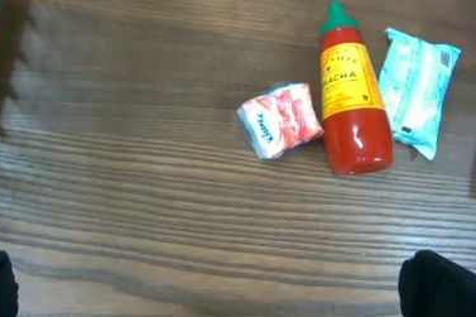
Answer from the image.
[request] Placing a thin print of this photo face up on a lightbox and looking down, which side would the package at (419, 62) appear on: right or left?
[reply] right
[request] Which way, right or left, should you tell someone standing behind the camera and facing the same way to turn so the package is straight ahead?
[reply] right
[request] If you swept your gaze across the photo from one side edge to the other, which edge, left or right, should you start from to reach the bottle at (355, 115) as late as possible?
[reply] left
